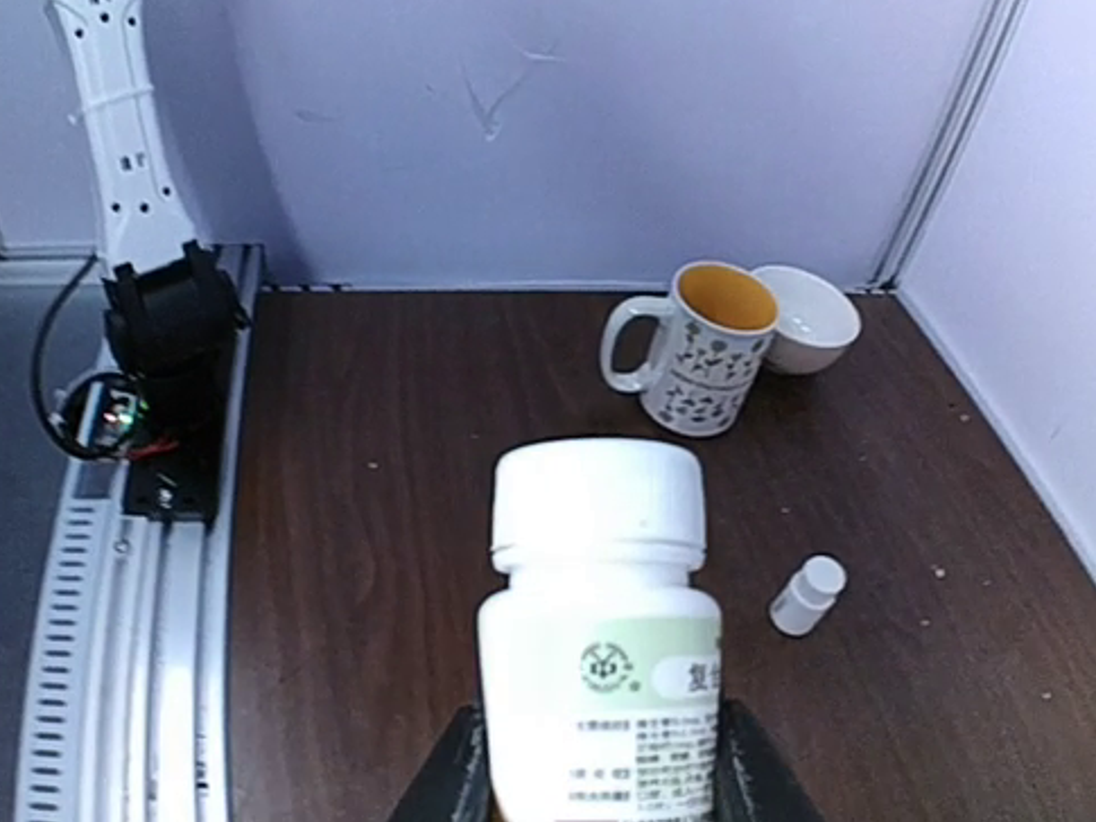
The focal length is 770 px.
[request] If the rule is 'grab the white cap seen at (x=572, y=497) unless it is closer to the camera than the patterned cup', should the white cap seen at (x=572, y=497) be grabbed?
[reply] No.
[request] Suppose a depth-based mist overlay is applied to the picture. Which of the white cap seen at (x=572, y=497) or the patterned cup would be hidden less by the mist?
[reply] The white cap.
